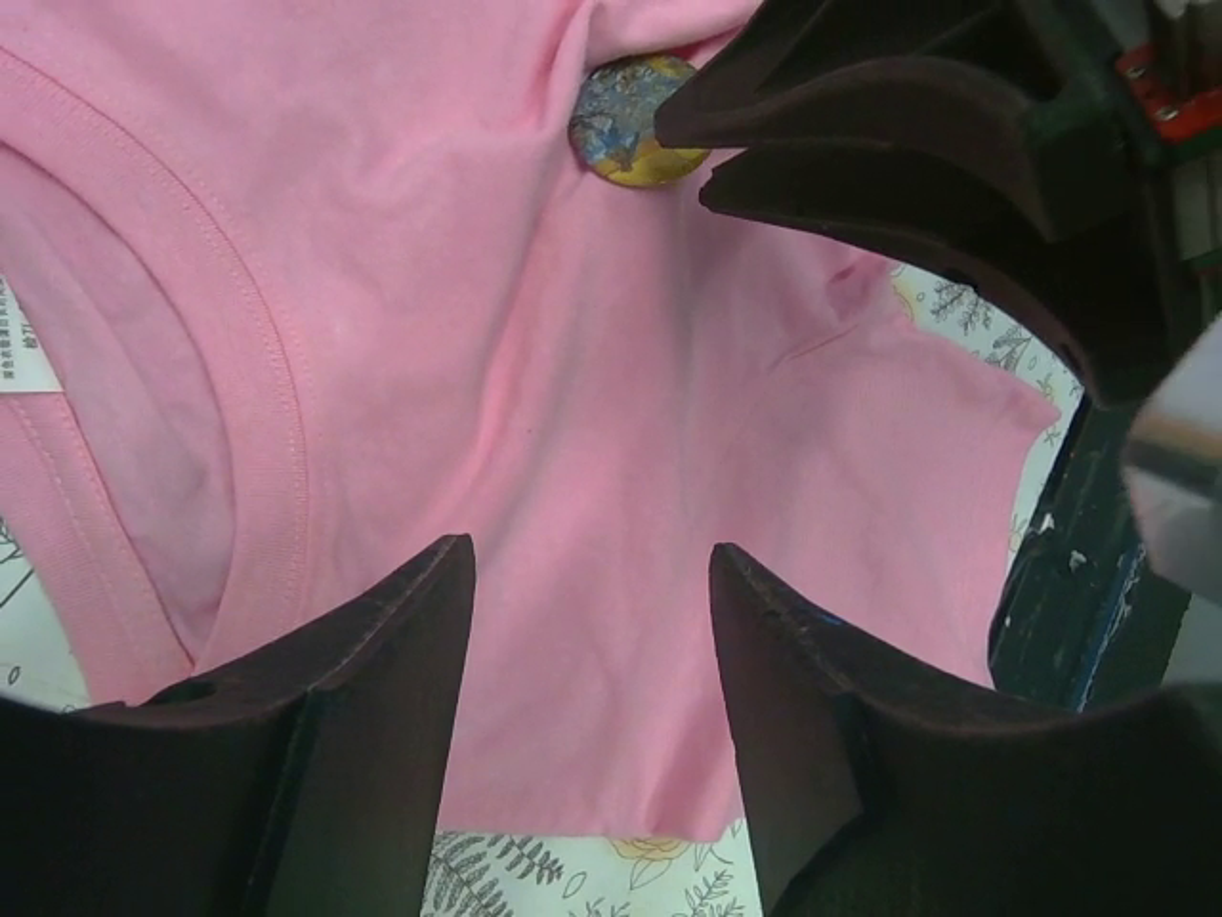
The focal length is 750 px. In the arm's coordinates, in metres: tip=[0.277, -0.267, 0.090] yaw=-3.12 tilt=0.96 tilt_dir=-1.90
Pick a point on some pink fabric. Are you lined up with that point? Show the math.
Pink fabric: at (350, 323)
Going straight down, the gripper lands at: (487, 530)
Gap right in the image ~ -0.037 m
Gap up in the image ~ 0.054 m
Image right, in the arm's axes = (cos(yaw), sin(yaw)) = (cos(-3.12), sin(-3.12)) = (-1.000, -0.022)
Image up, in the arm's axes = (-sin(yaw), cos(yaw)) = (0.022, -1.000)
Move = gap right * image right + gap up * image up = -0.037 * (-1.000, -0.022) + 0.054 * (0.022, -1.000) = (0.038, -0.053) m
Goal = tip + move = (0.277, -0.267) + (0.038, -0.053) = (0.315, -0.320) m
Distance to move = sqrt(0.038**2 + (-0.053)**2) = 0.065 m
Lined up (within 0.02 m)? 0.065 >= 0.02, so no
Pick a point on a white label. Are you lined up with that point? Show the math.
White label: at (44, 381)
Going straight down, the gripper lands at: (487, 530)
Gap right in the image ~ -0.101 m
Gap up in the image ~ 0.035 m
Image right, in the arm's axes = (cos(yaw), sin(yaw)) = (cos(-3.12), sin(-3.12)) = (-1.000, -0.022)
Image up, in the arm's axes = (-sin(yaw), cos(yaw)) = (0.022, -1.000)
Move = gap right * image right + gap up * image up = -0.101 * (-1.000, -0.022) + 0.035 * (0.022, -1.000) = (0.102, -0.033) m
Goal = tip + move = (0.277, -0.267) + (0.102, -0.033) = (0.379, -0.300) m
Distance to move = sqrt(0.102**2 + (-0.033)**2) = 0.107 m
Lined up (within 0.02 m)? 0.107 >= 0.02, so no
